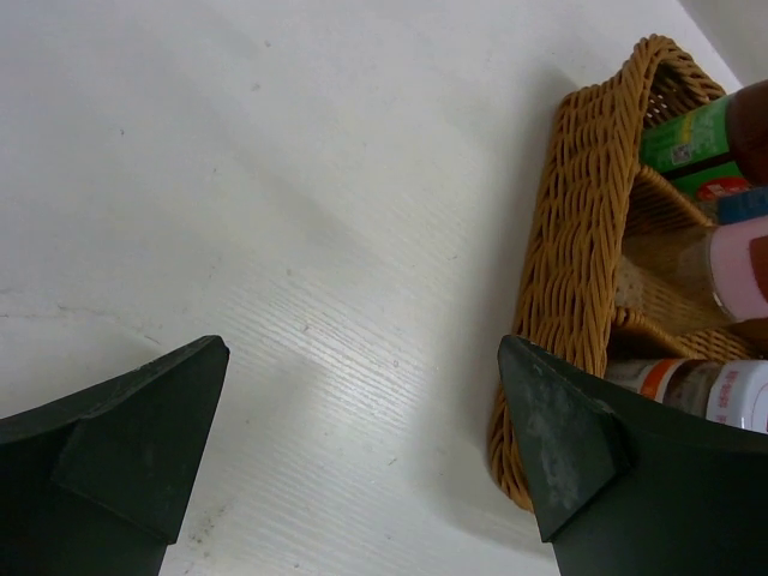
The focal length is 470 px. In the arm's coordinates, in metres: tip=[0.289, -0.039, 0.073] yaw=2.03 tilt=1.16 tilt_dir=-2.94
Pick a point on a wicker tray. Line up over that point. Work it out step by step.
Wicker tray: pixel (598, 197)
Going straight down, the gripper lands at: (290, 359)
Error right in the image ≈ 0.144 m
Error up in the image ≈ 0.086 m
Image right, in the arm's axes = (cos(yaw), sin(yaw)) = (cos(2.03), sin(2.03)) = (-0.443, 0.896)
Image up, in the arm's axes = (-sin(yaw), cos(yaw)) = (-0.896, -0.443)
Move = error right · image right + error up · image up = 0.144 · (-0.443, 0.896) + 0.086 · (-0.896, -0.443) = (-0.141, 0.091) m
Target = tip + move = (0.289, -0.039) + (-0.141, 0.091) = (0.148, 0.052) m
Length of the move = √((-0.141)² + 0.091²) = 0.168 m
Lined up to begin with (within 0.02 m)? 0.168 ≥ 0.02, so no
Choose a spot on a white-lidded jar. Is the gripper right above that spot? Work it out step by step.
White-lidded jar: pixel (726, 395)
Going straight down, the gripper lands at: (290, 359)
Error right in the image ≈ 0.140 m
Error up in the image ≈ -0.016 m
Image right, in the arm's axes = (cos(yaw), sin(yaw)) = (cos(2.03), sin(2.03)) = (-0.443, 0.896)
Image up, in the arm's axes = (-sin(yaw), cos(yaw)) = (-0.896, -0.443)
Move = error right · image right + error up · image up = 0.140 · (-0.443, 0.896) + (-0.016) · (-0.896, -0.443) = (-0.048, 0.133) m
Target = tip + move = (0.289, -0.039) + (-0.048, 0.133) = (0.241, 0.094) m
Length of the move = √((-0.048)² + 0.133²) = 0.141 m
Lined up (within 0.02 m)? 0.141 ≥ 0.02, so no
